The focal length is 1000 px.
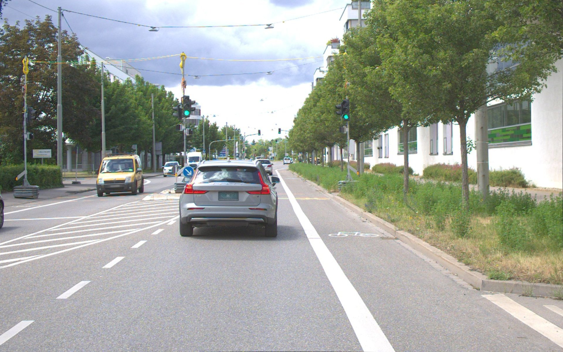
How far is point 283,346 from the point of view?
8223 millimetres

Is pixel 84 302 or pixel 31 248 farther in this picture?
pixel 31 248

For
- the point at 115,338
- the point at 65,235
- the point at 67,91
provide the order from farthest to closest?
1. the point at 67,91
2. the point at 65,235
3. the point at 115,338

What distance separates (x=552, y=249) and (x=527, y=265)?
142cm

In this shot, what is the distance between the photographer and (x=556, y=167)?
4074 centimetres

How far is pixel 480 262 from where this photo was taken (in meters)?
13.2

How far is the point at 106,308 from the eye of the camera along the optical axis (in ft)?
33.2

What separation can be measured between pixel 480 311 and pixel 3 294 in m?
5.26

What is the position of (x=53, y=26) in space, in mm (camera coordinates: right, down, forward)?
(-14686, -9413, 65240)

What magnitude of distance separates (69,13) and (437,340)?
5155 centimetres

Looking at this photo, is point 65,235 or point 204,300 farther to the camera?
point 65,235

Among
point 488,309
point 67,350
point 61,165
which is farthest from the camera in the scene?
point 61,165

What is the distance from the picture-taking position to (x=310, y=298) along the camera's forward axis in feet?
36.1

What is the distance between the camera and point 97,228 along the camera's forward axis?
2155 centimetres

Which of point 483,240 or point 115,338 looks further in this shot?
point 483,240

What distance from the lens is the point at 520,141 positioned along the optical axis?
1858 inches

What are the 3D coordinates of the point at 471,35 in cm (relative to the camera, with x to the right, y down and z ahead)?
(392, -278, 2053)

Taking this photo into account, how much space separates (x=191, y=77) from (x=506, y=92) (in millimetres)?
23535

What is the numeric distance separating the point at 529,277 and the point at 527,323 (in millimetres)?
2264

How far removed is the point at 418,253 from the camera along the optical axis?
15979 millimetres

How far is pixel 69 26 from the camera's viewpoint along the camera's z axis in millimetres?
57257

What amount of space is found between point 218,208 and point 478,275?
669 cm

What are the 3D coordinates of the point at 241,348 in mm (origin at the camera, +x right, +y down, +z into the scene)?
(-309, 1406, 8065)
